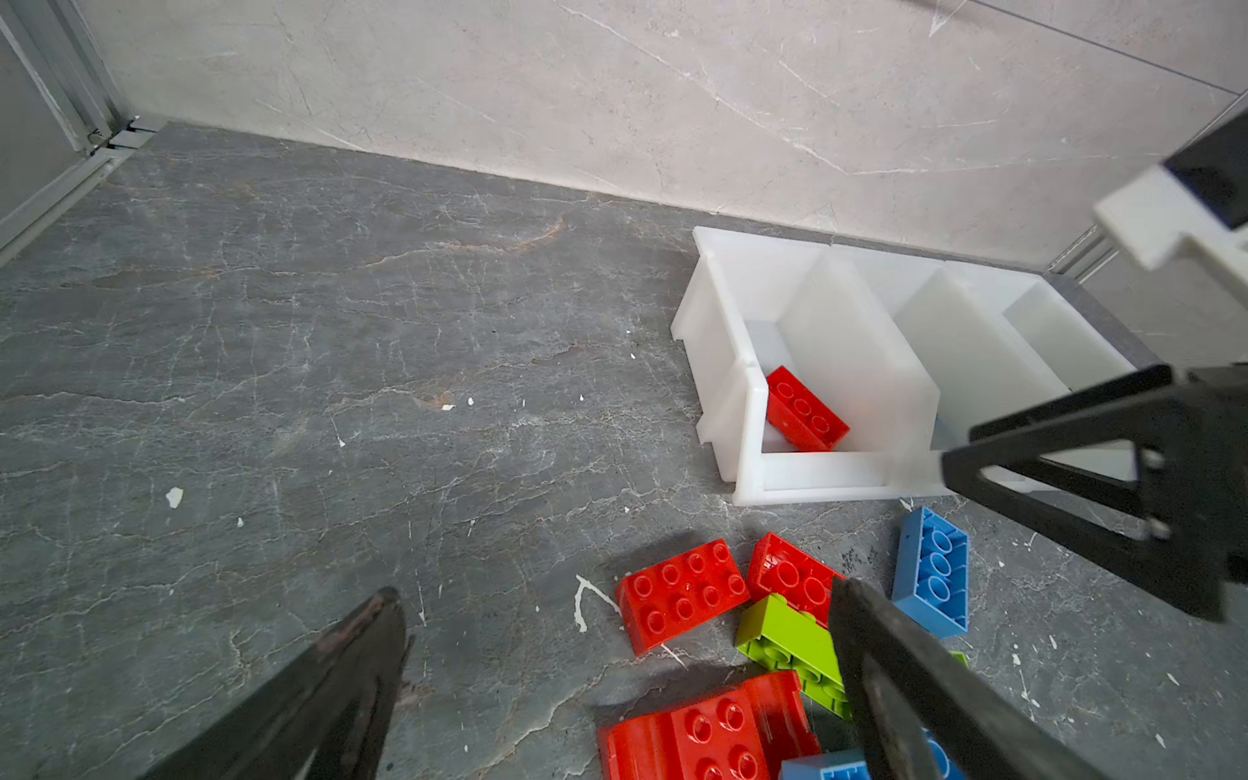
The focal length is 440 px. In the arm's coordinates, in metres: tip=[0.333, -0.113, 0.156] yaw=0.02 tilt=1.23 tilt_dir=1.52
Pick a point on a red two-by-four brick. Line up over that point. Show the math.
Red two-by-four brick: pixel (691, 589)
Where the gripper would land: (551, 723)
Gap right in the picture ≈ 0.064 m
Gap up in the picture ≈ 0.051 m
Picture right, in the arm's axes = (cos(yaw), sin(yaw)) = (cos(0.02), sin(0.02)) = (1.000, 0.020)
Picture up, in the arm's axes = (-sin(yaw), cos(yaw)) = (-0.020, 1.000)
Move = gap right × picture right + gap up × picture up = 0.064 × (1.000, 0.020) + 0.051 × (-0.020, 1.000) = (0.063, 0.052) m
Target = tip + move = (0.333, -0.113) + (0.063, 0.052) = (0.396, -0.061) m
Distance to move = √(0.063² + 0.052²) = 0.082 m
Lined up before the move (within 0.02 m)? 0.082 ≥ 0.02, so no
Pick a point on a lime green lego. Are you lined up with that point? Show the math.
Lime green lego: pixel (782, 637)
Where the gripper would land: (551, 723)
Gap right in the picture ≈ 0.103 m
Gap up in the picture ≈ 0.028 m
Picture right, in the arm's axes = (cos(yaw), sin(yaw)) = (cos(0.02), sin(0.02)) = (1.000, 0.020)
Picture up, in the arm's axes = (-sin(yaw), cos(yaw)) = (-0.020, 1.000)
Move = gap right × picture right + gap up × picture up = 0.103 × (1.000, 0.020) + 0.028 × (-0.020, 1.000) = (0.102, 0.030) m
Target = tip + move = (0.333, -0.113) + (0.102, 0.030) = (0.435, -0.083) m
Distance to move = √(0.102² + 0.030²) = 0.106 m
Lined up (within 0.02 m)? 0.106 ≥ 0.02, so no
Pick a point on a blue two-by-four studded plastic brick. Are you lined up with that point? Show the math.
Blue two-by-four studded plastic brick: pixel (933, 556)
Where the gripper would land: (551, 723)
Gap right in the picture ≈ 0.227 m
Gap up in the picture ≈ 0.079 m
Picture right, in the arm's axes = (cos(yaw), sin(yaw)) = (cos(0.02), sin(0.02)) = (1.000, 0.020)
Picture up, in the arm's axes = (-sin(yaw), cos(yaw)) = (-0.020, 1.000)
Move = gap right × picture right + gap up × picture up = 0.227 × (1.000, 0.020) + 0.079 × (-0.020, 1.000) = (0.225, 0.084) m
Target = tip + move = (0.333, -0.113) + (0.225, 0.084) = (0.558, -0.029) m
Distance to move = √(0.225² + 0.084²) = 0.240 m
Lined up (within 0.02 m)? 0.240 ≥ 0.02, so no
